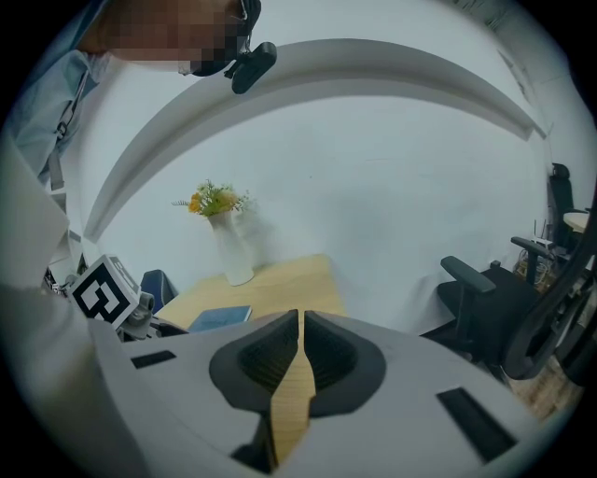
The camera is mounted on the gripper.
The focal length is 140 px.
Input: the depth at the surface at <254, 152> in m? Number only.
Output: 0.485
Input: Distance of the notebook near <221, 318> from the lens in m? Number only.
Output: 0.272
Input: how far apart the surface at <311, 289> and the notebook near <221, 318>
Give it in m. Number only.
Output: 0.221
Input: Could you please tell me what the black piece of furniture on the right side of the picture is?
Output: A black office chair
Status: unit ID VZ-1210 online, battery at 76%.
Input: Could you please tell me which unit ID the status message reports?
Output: VZ-1210
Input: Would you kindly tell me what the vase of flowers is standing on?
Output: The vase of flowers is standing on a light wooden table.
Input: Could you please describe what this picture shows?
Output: A wide-angle view over a gripper's dark jaws shows a wooden table with a vase of flowers and a blue book-like item, a black office chair to the right, and part of a person at the upper left, all near a white wall.
